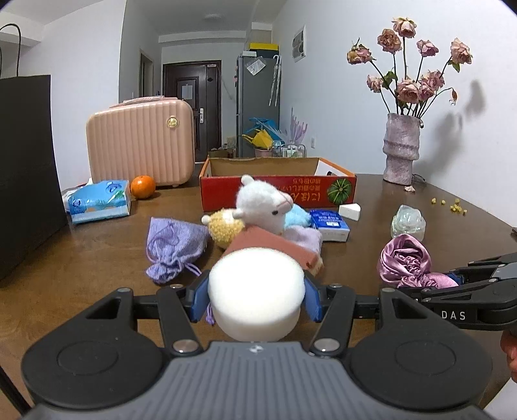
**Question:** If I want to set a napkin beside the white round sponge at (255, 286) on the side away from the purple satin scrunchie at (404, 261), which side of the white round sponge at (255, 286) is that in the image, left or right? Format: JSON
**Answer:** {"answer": "left"}

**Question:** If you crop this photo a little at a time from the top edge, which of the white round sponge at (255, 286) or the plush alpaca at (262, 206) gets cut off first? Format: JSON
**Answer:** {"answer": "the plush alpaca"}

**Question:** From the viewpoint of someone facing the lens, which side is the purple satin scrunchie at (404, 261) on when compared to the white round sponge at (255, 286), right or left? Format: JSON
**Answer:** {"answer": "left"}

